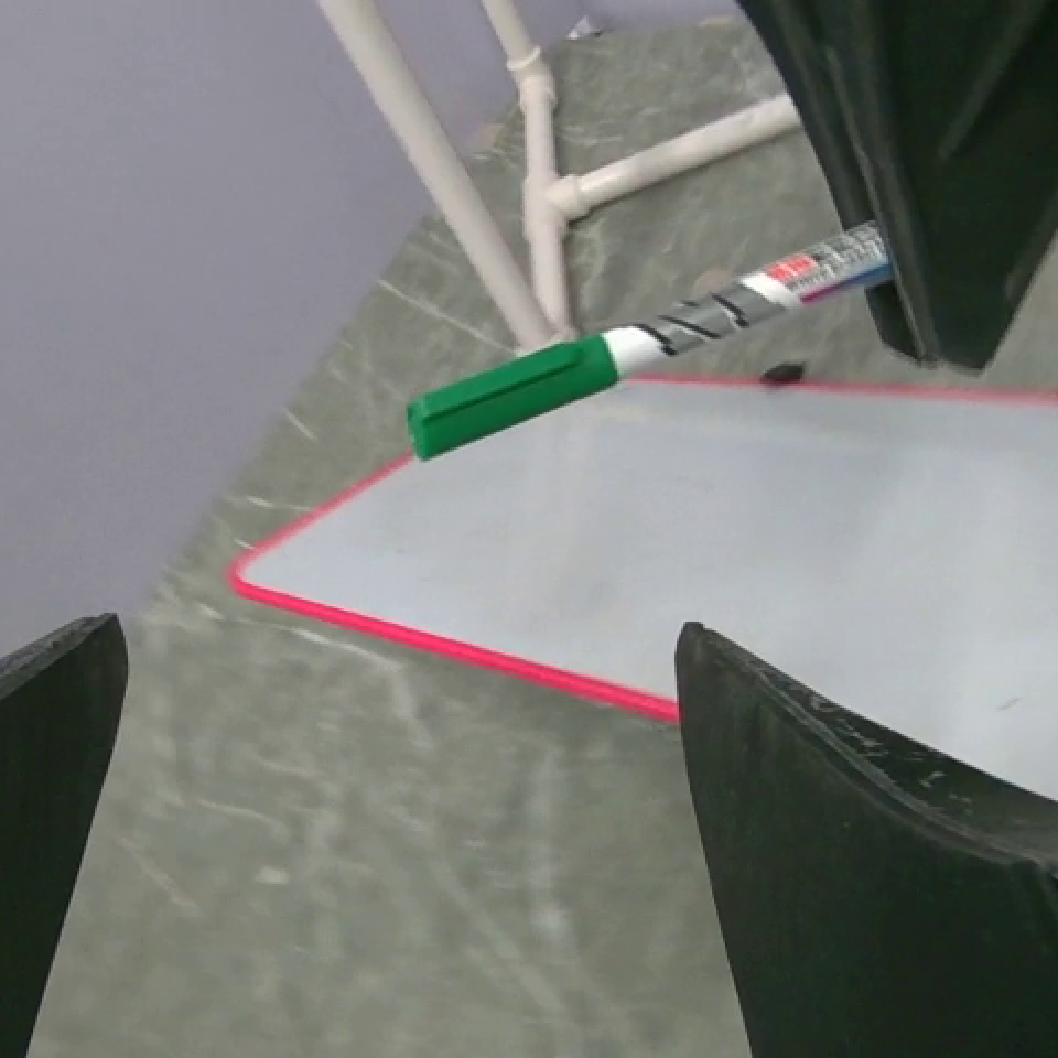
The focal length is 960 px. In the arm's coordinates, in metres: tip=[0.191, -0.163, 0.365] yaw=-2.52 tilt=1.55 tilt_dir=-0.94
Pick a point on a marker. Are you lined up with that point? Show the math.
Marker: pixel (554, 375)
Where the gripper would land, going straight down: (856, 1038)
Offset right in the picture ≈ 0.027 m (as if seen from straight overhead; perspective puts the point's pixel left of the landing spot)
Offset up in the picture ≈ 0.056 m
Picture right, in the arm's axes = (cos(yaw), sin(yaw)) = (cos(-2.52), sin(-2.52)) = (-0.813, -0.582)
Picture up, in the arm's axes = (-sin(yaw), cos(yaw)) = (0.582, -0.813)
Move = offset right × picture right + offset up × picture up = 0.027 × (-0.813, -0.582) + 0.056 × (0.582, -0.813) = (0.011, -0.061) m
New position = tip + move = (0.191, -0.163) + (0.011, -0.061) = (0.202, -0.224) m
Distance to move = √(0.011² + (-0.061)²) = 0.062 m
Lined up (within 0.02 m)? 0.062 ≥ 0.02, so no
